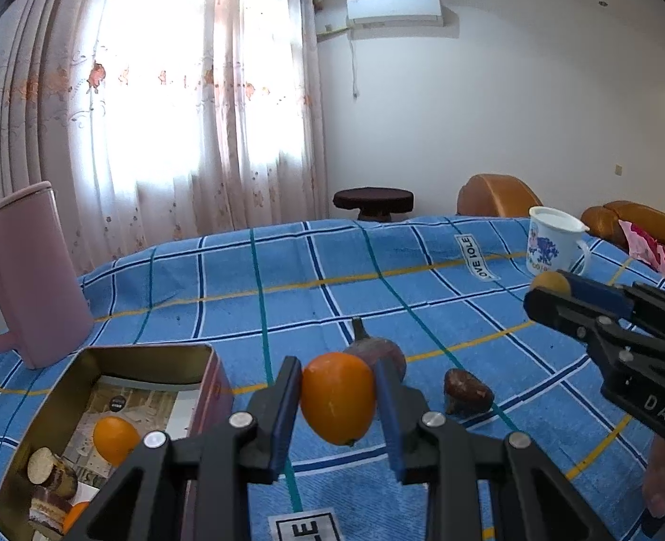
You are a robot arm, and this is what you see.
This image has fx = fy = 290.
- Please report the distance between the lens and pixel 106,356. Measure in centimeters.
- ~19.3 cm
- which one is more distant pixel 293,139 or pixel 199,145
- Pixel 293,139
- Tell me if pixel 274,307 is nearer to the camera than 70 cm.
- Yes
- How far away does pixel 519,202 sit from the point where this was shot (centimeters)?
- ~115.5 cm
